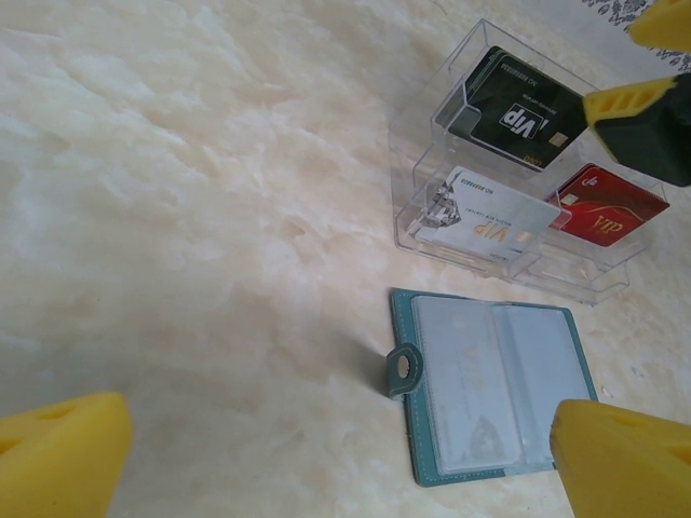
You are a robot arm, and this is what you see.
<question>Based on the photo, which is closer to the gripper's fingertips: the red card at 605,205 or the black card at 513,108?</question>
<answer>the black card</answer>
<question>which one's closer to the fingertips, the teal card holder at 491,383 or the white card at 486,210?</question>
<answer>the teal card holder</answer>
